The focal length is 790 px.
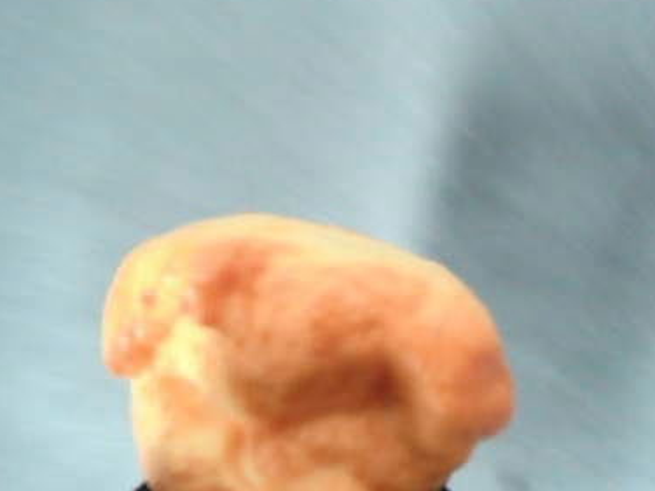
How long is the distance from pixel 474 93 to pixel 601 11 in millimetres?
34

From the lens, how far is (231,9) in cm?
21.7

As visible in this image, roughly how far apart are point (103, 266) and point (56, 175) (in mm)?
31

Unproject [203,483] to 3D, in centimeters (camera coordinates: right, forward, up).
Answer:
(-1.3, 7.9, -2.4)

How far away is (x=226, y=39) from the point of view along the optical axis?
0.716 ft

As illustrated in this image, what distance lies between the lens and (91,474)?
0.233m

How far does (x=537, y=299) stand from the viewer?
0.198m

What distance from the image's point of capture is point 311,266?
3.42 inches

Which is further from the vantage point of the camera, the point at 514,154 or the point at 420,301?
the point at 514,154

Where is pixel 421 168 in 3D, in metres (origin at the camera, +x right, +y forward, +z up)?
(0.024, 0.205, 0.020)

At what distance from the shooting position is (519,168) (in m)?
0.199

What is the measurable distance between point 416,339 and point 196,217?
0.146m

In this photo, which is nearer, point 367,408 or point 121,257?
point 367,408

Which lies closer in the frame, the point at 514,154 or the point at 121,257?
the point at 514,154

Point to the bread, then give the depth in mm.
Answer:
[308,406], 82 mm

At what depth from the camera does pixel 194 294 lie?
0.275 ft

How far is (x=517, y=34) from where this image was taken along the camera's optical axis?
0.649 ft
